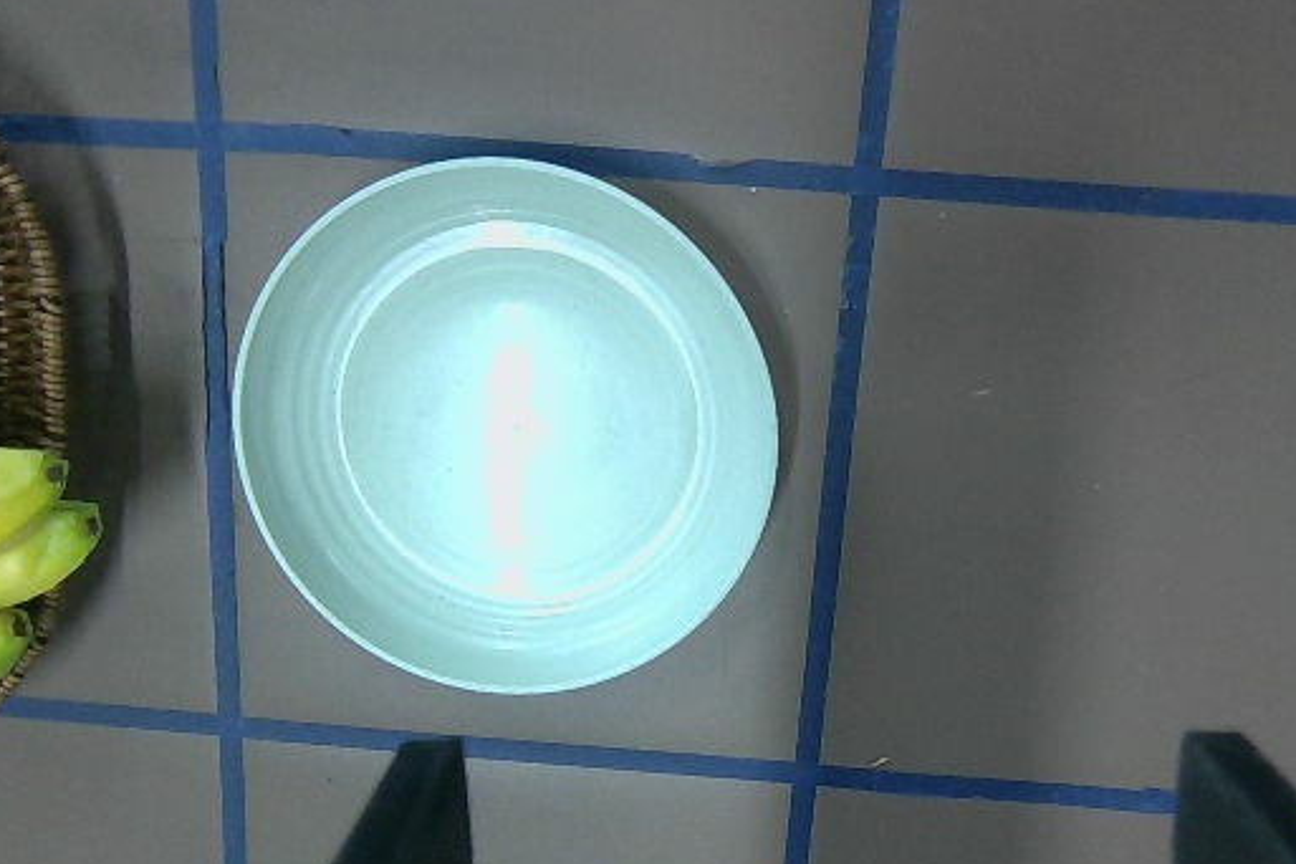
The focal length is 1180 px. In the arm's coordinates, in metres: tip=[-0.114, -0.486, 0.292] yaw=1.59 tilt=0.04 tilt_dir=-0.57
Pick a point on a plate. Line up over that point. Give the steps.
Plate: at (504, 410)
Going straight down, the gripper lands at: (798, 394)
Error right in the picture ≈ -0.108 m
Error up in the picture ≈ -0.004 m
Picture right, in the arm's axes = (cos(yaw), sin(yaw)) = (cos(1.59), sin(1.59)) = (-0.019, 1.000)
Picture up, in the arm's axes = (-sin(yaw), cos(yaw)) = (-1.000, -0.019)
Move = error right * picture right + error up * picture up = -0.108 * (-0.019, 1.000) + (-0.004) * (-1.000, -0.019) = (0.006, -0.108) m
Target = tip + move = (-0.114, -0.486) + (0.006, -0.108) = (-0.108, -0.594) m
Length of the move = sqrt(0.006^2 + (-0.108)^2) = 0.108 m
Lined up before moving (within 0.02 m)? 0.108 >= 0.02, so no
